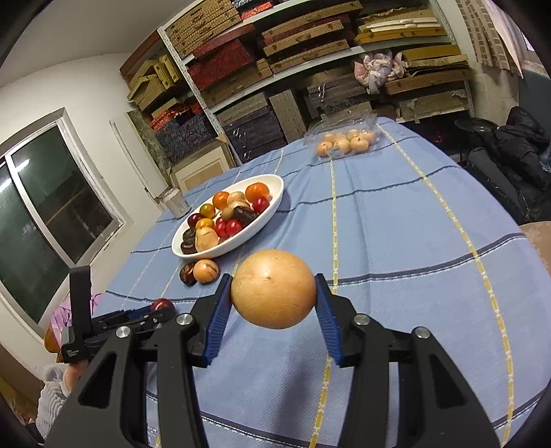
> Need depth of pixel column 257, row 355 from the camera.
~183 mm
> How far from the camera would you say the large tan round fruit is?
~96 mm
